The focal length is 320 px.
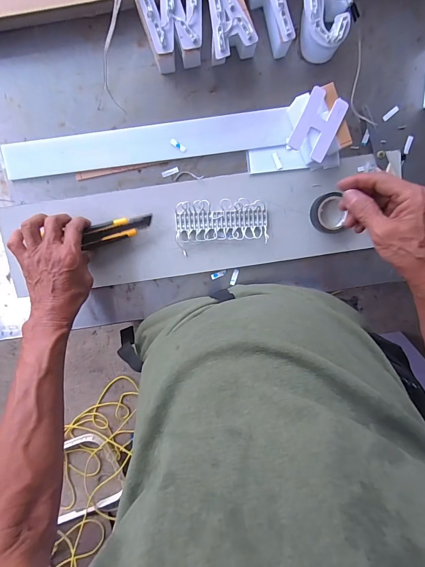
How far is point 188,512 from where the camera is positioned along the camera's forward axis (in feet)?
0.66

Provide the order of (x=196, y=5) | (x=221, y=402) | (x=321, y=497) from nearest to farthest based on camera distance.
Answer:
(x=321, y=497) → (x=221, y=402) → (x=196, y=5)

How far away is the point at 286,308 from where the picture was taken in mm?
336

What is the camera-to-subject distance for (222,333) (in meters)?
0.31

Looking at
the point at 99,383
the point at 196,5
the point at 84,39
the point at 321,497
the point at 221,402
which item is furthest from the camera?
the point at 99,383

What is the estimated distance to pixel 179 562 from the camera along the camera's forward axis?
7.02 inches

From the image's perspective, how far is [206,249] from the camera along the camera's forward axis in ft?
1.60

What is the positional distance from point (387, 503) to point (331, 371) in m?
0.10

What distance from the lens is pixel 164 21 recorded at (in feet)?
1.32

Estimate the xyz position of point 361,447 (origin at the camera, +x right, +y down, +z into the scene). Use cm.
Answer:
(10.3, 11.3, 22.0)

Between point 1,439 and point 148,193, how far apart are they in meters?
0.35

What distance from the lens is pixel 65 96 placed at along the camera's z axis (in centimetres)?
45.8

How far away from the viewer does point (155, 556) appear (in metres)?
0.18

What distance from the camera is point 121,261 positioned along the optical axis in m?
0.48

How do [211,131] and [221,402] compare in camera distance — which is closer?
[221,402]

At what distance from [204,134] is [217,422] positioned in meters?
0.38

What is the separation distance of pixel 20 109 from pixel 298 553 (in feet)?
1.90

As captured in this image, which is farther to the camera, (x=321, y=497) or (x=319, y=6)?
(x=319, y=6)

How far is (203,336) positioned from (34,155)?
1.226 ft

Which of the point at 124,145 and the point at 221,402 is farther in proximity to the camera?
the point at 124,145

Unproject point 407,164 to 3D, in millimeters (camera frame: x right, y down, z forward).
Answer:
(297, -181, 485)

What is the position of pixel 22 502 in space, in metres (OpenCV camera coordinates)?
(-0.185, 0.213, 0.310)

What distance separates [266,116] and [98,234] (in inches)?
11.59
